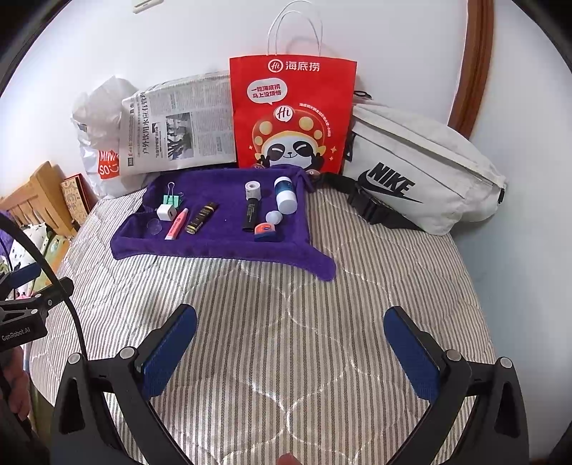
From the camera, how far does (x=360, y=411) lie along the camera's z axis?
198mm

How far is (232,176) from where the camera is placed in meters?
0.441

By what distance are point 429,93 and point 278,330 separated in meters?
0.629

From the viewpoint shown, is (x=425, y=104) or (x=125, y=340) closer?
(x=125, y=340)

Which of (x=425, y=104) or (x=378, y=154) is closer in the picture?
(x=378, y=154)

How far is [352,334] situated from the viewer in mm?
264

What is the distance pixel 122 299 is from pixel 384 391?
409 mm

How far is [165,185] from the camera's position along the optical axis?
433mm

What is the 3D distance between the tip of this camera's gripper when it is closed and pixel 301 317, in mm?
163

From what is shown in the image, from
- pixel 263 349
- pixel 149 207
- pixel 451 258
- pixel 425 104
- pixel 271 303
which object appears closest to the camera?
pixel 263 349

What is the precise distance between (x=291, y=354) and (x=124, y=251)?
1.100 feet

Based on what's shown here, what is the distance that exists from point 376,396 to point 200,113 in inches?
21.86

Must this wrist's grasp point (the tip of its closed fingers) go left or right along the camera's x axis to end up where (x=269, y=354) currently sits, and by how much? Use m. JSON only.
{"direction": "left", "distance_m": 0.027}

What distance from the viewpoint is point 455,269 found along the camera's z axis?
1.090 ft

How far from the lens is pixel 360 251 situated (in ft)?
1.164

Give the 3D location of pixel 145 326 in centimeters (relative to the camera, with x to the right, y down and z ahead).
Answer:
(-21.1, 12.0, 25.5)

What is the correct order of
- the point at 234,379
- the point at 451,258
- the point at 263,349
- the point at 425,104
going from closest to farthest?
the point at 234,379 → the point at 263,349 → the point at 451,258 → the point at 425,104

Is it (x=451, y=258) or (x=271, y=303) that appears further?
(x=451, y=258)

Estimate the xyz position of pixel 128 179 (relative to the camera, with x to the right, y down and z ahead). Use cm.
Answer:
(-38.9, -15.7, 40.9)

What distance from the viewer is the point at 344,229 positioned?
15.24 inches

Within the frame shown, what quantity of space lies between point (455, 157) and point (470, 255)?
12.97 inches

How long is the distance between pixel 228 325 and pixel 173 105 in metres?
0.429

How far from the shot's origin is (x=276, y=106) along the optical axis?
357 mm

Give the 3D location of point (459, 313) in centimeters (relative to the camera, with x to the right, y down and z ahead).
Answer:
(28.2, 11.6, 27.6)

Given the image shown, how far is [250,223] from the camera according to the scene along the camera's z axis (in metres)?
0.367

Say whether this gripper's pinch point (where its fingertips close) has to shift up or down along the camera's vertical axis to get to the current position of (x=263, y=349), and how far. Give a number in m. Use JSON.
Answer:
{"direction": "down", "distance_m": 0.094}

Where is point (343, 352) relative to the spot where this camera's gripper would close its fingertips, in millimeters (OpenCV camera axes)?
(66, 99, 121)
